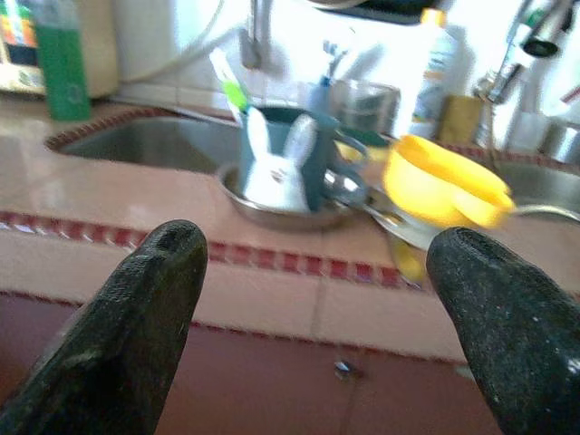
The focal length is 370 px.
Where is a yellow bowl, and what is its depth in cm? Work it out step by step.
Location: (439, 186)
Edge pixels: (387, 162), (502, 216)
Apparent span = √((502 − 387)² + (216 − 162)²) = 127 px
Real span ≈ 10.4 cm
Distance = focal length × real span ÷ apparent span = 370 × 10.4 ÷ 127 = 30.3 cm
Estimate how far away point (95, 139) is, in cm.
55.9
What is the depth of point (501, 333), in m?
0.072
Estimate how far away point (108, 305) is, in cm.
6.3
